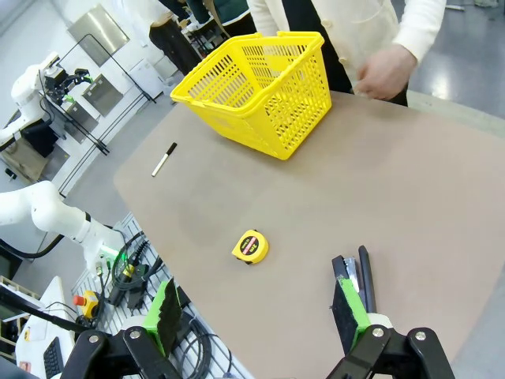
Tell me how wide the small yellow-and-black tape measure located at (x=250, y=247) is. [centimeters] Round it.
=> 6 cm, roughly.
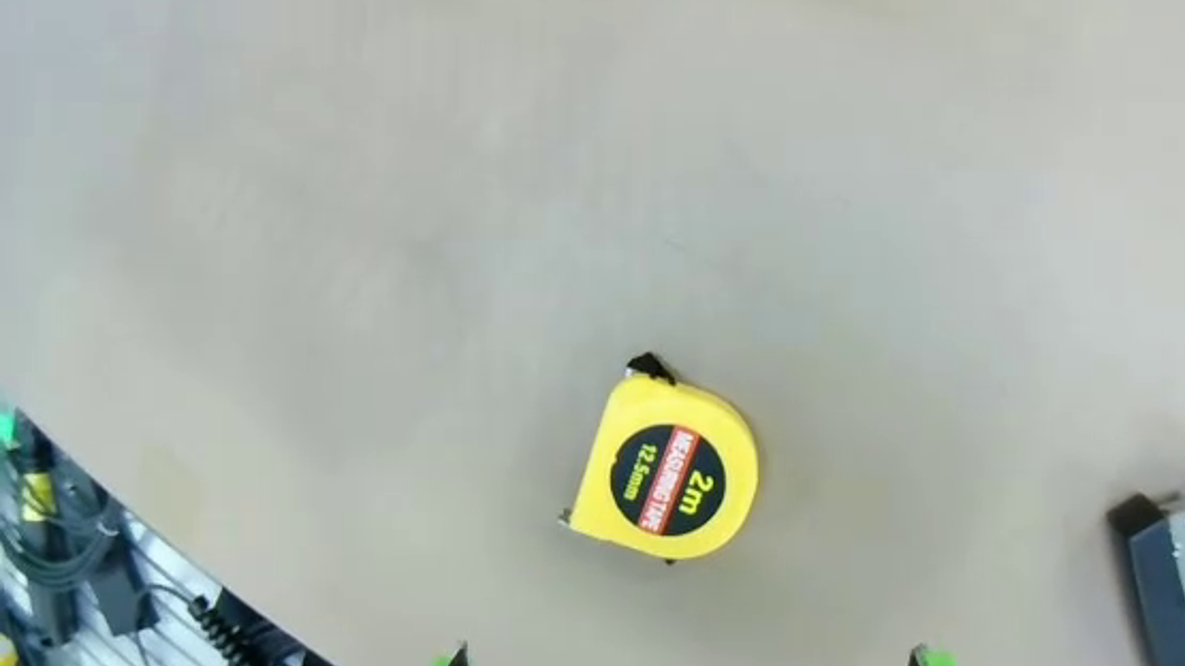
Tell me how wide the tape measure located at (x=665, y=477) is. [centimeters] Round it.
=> 6 cm, roughly.
